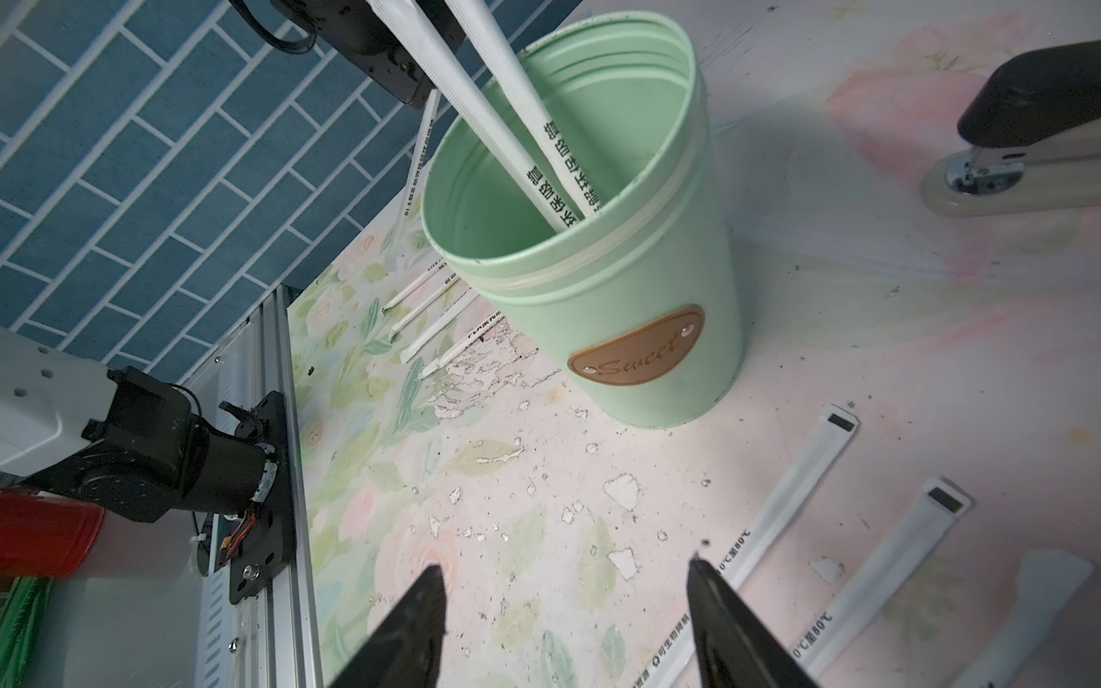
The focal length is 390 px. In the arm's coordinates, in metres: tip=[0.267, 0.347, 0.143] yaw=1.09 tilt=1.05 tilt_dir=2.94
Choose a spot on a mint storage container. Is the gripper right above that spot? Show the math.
Mint storage container: pixel (643, 333)
Where the gripper would land: (672, 590)
Offset right in the image: about 0.021 m (measured parallel to the ground, though from here the point appears left of the landing spot)
Offset up in the image: about 0.079 m
Image right, in the arm's axes = (cos(yaw), sin(yaw)) = (cos(1.09), sin(1.09)) = (0.462, 0.887)
Image up, in the arm's axes = (-sin(yaw), cos(yaw)) = (-0.887, 0.462)
Move = offset right * image right + offset up * image up = 0.021 * (0.462, 0.887) + 0.079 * (-0.887, 0.462) = (-0.060, 0.055) m
Target = tip + move = (0.267, 0.347) + (-0.060, 0.055) = (0.207, 0.402) m
Length of the move = sqrt((-0.060)^2 + 0.055^2) = 0.081 m
Lined up (within 0.02 m)? 0.081 >= 0.02, so no
